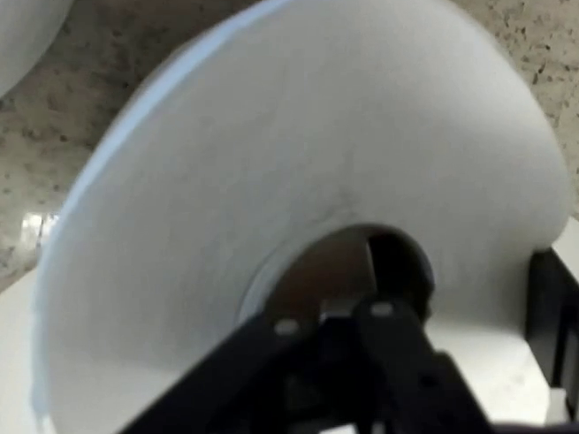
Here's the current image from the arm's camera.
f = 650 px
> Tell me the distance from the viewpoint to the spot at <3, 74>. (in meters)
Close to 0.203 m.
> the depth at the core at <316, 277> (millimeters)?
The core at <316, 277> sits about 137 mm away.
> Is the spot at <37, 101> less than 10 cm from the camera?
no
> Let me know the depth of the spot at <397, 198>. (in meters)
It's about 0.131 m away.
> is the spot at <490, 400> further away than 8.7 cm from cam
yes
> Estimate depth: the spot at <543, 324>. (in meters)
Around 0.139 m.
